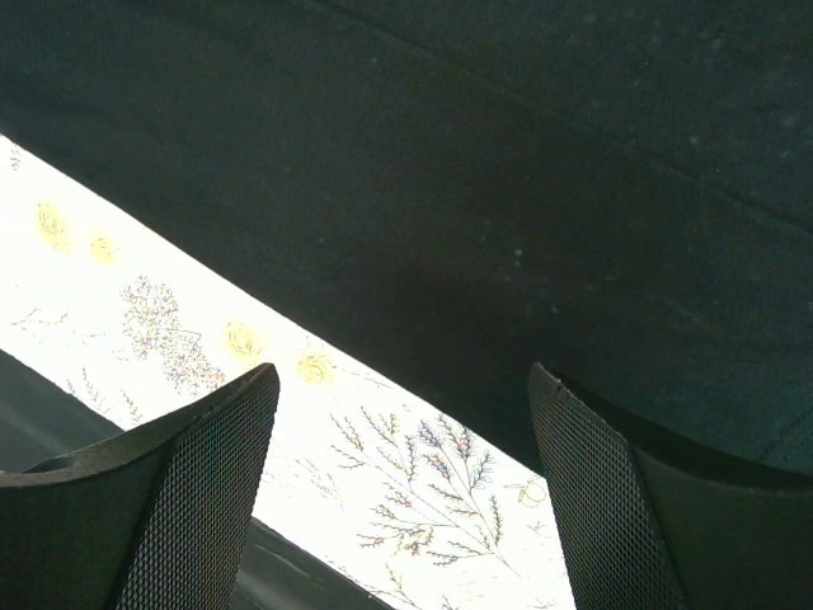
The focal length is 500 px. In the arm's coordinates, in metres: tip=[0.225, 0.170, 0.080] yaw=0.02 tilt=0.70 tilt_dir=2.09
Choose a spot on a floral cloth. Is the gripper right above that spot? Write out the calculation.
Floral cloth: pixel (388, 489)
Where the gripper would land: (466, 316)
Error right in the picture: about -0.039 m
Error up in the picture: about -0.096 m
Picture right, in the arm's axes = (cos(yaw), sin(yaw)) = (cos(0.02), sin(0.02)) = (1.000, 0.020)
Picture up, in the arm's axes = (-sin(yaw), cos(yaw)) = (-0.020, 1.000)
Move = error right * picture right + error up * picture up = -0.039 * (1.000, 0.020) + (-0.096) * (-0.020, 1.000) = (-0.037, -0.097) m
New position = tip + move = (0.225, 0.170) + (-0.037, -0.097) = (0.188, 0.073) m
Length of the move = sqrt((-0.037)^2 + (-0.097)^2) = 0.104 m
Lined up (within 0.02 m)? 0.104 >= 0.02, so no
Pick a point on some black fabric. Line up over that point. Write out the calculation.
Black fabric: pixel (475, 193)
Where the gripper would land: (466, 316)
Error right in the picture: about 0.003 m
Error up in the picture: about 0.050 m
Picture right, in the arm's axes = (cos(yaw), sin(yaw)) = (cos(0.02), sin(0.02)) = (1.000, 0.020)
Picture up, in the arm's axes = (-sin(yaw), cos(yaw)) = (-0.020, 1.000)
Move = error right * picture right + error up * picture up = 0.003 * (1.000, 0.020) + 0.050 * (-0.020, 1.000) = (0.002, 0.050) m
New position = tip + move = (0.225, 0.170) + (0.002, 0.050) = (0.227, 0.220) m
Length of the move = sqrt(0.002^2 + 0.050^2) = 0.050 m
Lined up before the move (within 0.02 m)? 0.050 >= 0.02, so no
